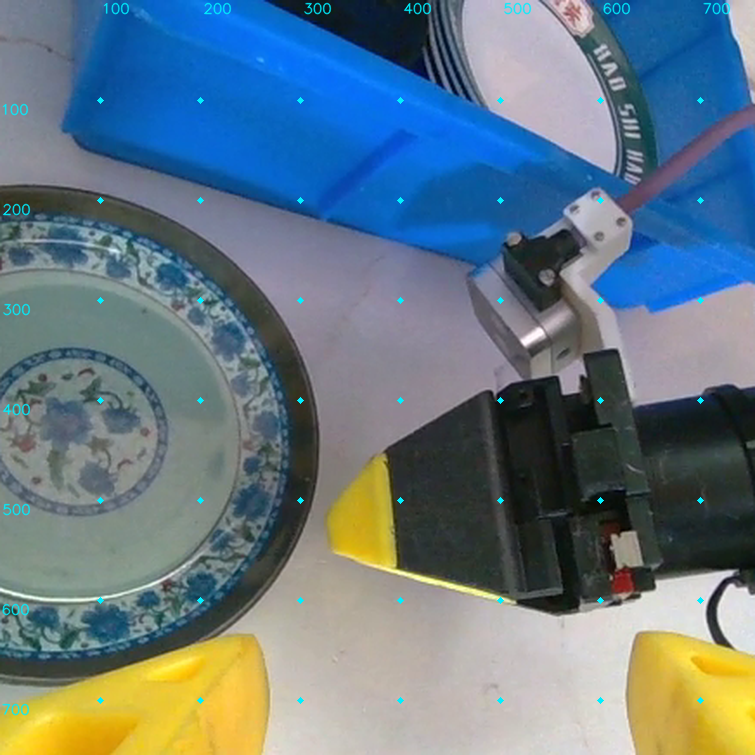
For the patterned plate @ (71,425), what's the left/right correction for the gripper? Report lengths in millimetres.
116 mm left.
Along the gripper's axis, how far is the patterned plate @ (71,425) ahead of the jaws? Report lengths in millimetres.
~119 mm.
